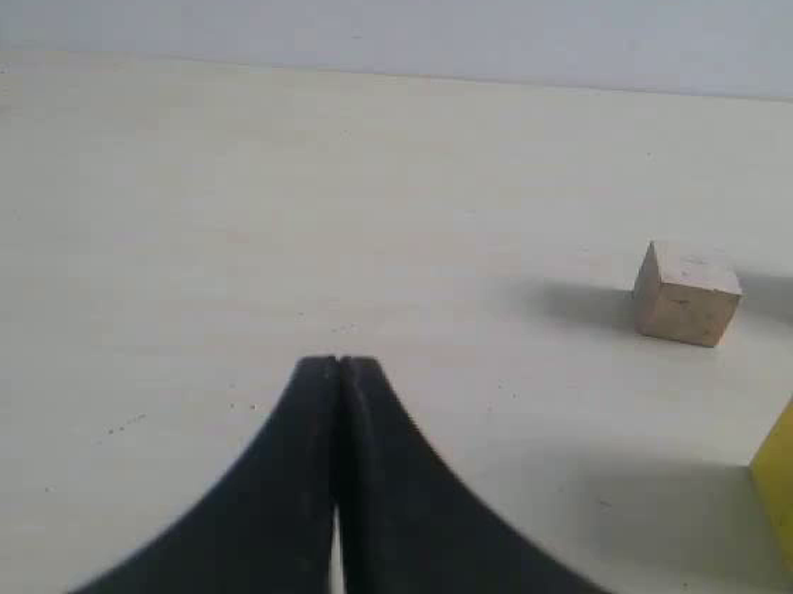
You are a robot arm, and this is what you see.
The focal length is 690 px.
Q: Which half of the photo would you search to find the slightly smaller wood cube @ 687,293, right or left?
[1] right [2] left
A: 1
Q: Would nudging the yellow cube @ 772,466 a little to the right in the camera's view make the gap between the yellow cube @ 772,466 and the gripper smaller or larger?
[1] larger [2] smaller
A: 1
